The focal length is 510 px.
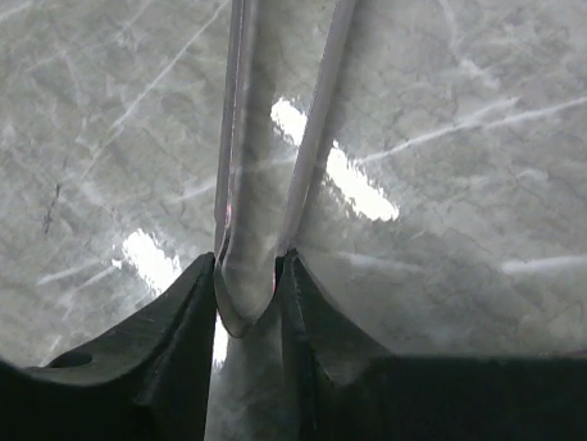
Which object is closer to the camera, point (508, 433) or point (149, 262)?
point (508, 433)

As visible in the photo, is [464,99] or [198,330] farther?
[464,99]

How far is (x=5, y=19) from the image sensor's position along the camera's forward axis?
0.585ft

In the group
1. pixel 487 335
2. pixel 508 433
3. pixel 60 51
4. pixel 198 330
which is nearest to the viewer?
pixel 508 433

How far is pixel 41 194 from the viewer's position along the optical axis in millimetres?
172

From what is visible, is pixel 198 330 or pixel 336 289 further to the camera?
pixel 336 289

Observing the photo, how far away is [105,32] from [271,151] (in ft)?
0.24

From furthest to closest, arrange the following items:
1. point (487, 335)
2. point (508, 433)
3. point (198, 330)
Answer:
point (487, 335)
point (198, 330)
point (508, 433)

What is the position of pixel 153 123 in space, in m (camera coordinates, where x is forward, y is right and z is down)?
(0.168, -0.048, -0.033)

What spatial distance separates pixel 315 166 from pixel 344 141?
0.038ft

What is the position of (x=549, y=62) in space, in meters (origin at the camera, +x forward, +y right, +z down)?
(0.151, 0.076, -0.047)

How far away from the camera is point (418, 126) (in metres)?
0.16

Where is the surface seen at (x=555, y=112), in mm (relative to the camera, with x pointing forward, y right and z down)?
(150, 77, -32)

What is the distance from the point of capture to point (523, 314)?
0.15 m

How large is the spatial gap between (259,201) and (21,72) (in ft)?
0.33

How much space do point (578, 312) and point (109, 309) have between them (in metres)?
0.14

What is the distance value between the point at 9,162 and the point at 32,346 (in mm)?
66

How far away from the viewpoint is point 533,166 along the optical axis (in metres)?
0.15

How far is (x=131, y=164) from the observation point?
16.8 cm

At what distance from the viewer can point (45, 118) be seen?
0.17 m

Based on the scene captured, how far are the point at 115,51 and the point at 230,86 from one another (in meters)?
0.04

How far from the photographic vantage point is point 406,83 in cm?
15.7

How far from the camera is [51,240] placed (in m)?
0.17
